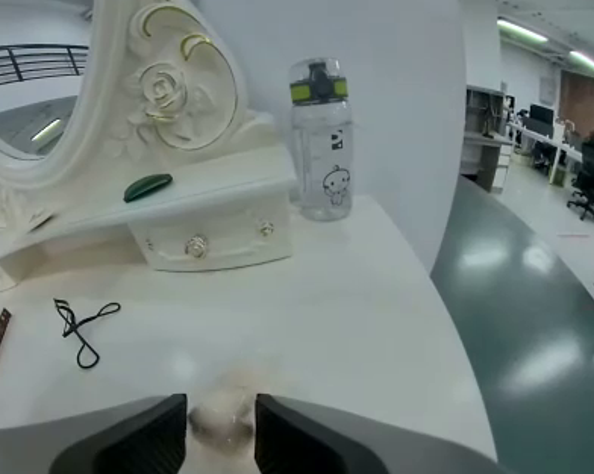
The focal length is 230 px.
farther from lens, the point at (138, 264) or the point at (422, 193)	point at (422, 193)
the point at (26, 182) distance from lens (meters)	0.231
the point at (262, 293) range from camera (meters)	0.200
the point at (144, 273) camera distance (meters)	0.236
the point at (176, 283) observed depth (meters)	0.216
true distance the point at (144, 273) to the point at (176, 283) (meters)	0.062
